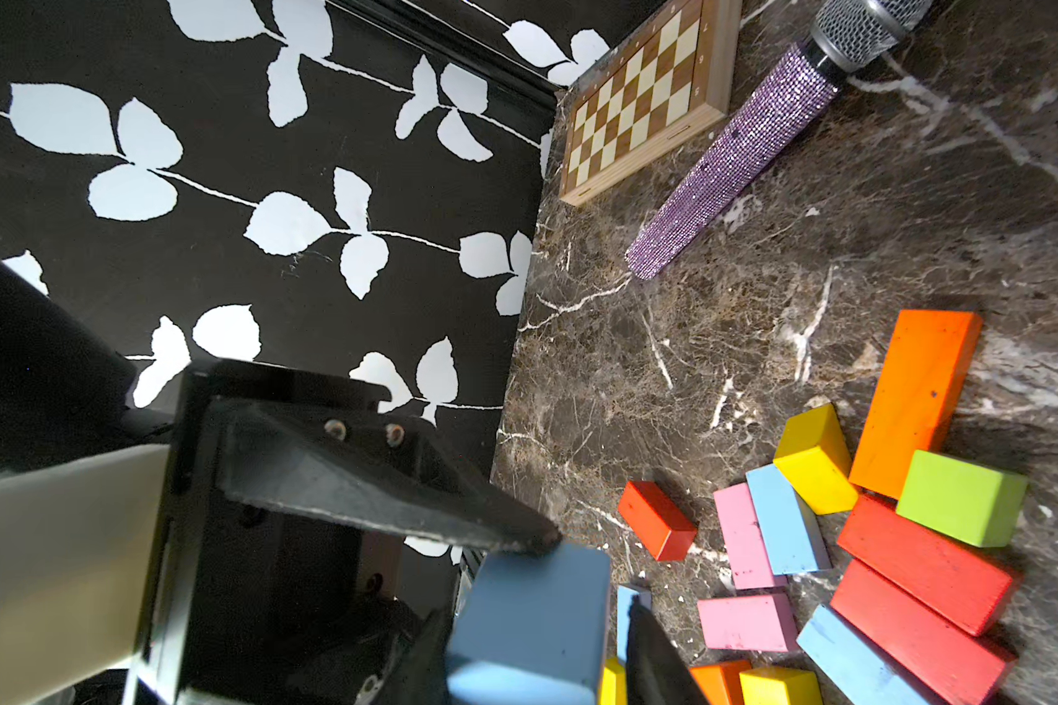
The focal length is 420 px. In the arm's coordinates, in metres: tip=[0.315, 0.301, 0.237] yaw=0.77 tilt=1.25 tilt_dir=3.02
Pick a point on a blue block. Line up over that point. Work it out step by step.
Blue block: at (526, 648)
Where the gripper would land: (949, 593)
Offset right in the image ≈ 0.019 m (measured parallel to the ground, though from here the point appears left of the landing spot)
Offset up in the image ≈ -0.002 m
Image right, in the arm's axes = (cos(yaw), sin(yaw)) = (cos(0.77), sin(0.77)) = (0.718, 0.696)
Image up, in the arm's axes = (-sin(yaw), cos(yaw)) = (-0.696, 0.718)
Move = offset right × image right + offset up × image up = 0.019 × (0.718, 0.696) + (-0.002) × (-0.696, 0.718) = (0.015, 0.012) m
Target = tip + move = (0.315, 0.301) + (0.015, 0.012) = (0.330, 0.313) m
Distance to move = √(0.015² + 0.012²) = 0.019 m
Already lined up (within 0.02 m)? 0.019 < 0.02, so yes
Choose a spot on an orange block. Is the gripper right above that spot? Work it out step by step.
Orange block: at (931, 349)
Where the gripper would land: (949, 593)
Offset right in the image ≈ 0.022 m (measured parallel to the ground, though from here the point appears left of the landing spot)
Offset up in the image ≈ 0.101 m
Image right, in the arm's axes = (cos(yaw), sin(yaw)) = (cos(0.77), sin(0.77)) = (0.718, 0.696)
Image up, in the arm's axes = (-sin(yaw), cos(yaw)) = (-0.696, 0.718)
Move = offset right × image right + offset up × image up = 0.022 × (0.718, 0.696) + 0.101 × (-0.696, 0.718) = (-0.054, 0.088) m
Target = tip + move = (0.315, 0.301) + (-0.054, 0.088) = (0.261, 0.389) m
Distance to move = √((-0.054)² + 0.088²) = 0.103 m
Lined up (within 0.02 m)? 0.103 ≥ 0.02, so no
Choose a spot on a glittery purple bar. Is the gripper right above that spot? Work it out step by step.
Glittery purple bar: at (795, 91)
Where the gripper would land: (949, 593)
Offset right in the image ≈ 0.009 m (measured parallel to the ground, though from here the point appears left of the landing spot)
Offset up in the image ≈ 0.267 m
Image right, in the arm's axes = (cos(yaw), sin(yaw)) = (cos(0.77), sin(0.77)) = (0.718, 0.696)
Image up, in the arm's axes = (-sin(yaw), cos(yaw)) = (-0.696, 0.718)
Move = offset right × image right + offset up × image up = 0.009 × (0.718, 0.696) + 0.267 × (-0.696, 0.718) = (-0.179, 0.198) m
Target = tip + move = (0.315, 0.301) + (-0.179, 0.198) = (0.136, 0.499) m
Distance to move = √((-0.179)² + 0.198²) = 0.267 m
Lined up (within 0.02 m)? 0.267 ≥ 0.02, so no
